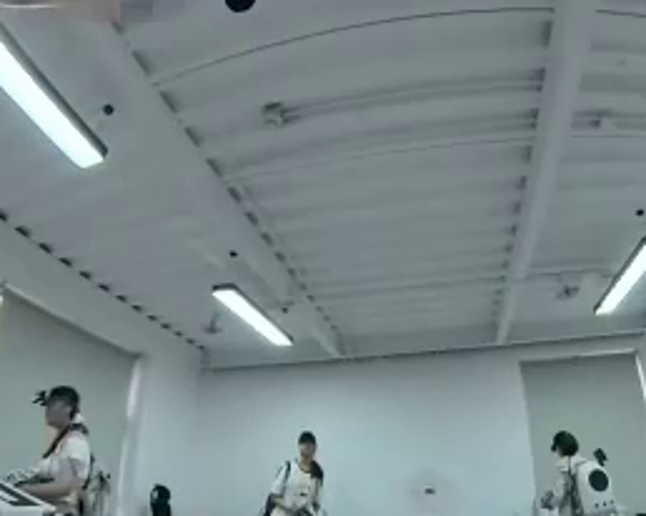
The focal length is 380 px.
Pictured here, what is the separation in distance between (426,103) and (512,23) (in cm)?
54.4

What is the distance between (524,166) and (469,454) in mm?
2963

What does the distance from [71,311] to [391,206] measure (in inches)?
117.17

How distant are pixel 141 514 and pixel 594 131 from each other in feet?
16.600

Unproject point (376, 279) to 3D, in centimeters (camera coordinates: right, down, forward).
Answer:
(45.8, 17.7, 324.7)

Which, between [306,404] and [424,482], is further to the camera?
[306,404]

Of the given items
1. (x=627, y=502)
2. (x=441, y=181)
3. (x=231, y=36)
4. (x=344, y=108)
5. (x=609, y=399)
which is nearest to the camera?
(x=231, y=36)

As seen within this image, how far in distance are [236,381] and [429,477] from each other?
2.662 meters

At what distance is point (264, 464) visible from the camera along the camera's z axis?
3.972 metres

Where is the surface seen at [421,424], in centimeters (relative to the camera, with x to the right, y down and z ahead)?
(104.5, 179.7, 371.2)

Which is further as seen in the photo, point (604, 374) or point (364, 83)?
point (604, 374)

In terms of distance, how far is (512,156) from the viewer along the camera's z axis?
2.015 metres

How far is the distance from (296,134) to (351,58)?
1.700 ft

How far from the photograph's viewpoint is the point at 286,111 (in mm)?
1953

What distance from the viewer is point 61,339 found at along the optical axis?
128.65 inches

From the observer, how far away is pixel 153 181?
7.861 ft

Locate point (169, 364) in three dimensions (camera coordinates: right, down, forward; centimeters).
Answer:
(-184.7, 118.2, 430.9)

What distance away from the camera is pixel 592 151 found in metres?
1.867

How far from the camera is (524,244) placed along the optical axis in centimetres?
238.2

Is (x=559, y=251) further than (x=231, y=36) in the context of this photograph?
Yes

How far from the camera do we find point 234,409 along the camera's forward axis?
4.457 meters

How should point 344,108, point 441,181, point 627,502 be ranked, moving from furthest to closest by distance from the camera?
point 627,502, point 441,181, point 344,108

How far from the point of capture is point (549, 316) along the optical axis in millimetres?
3621
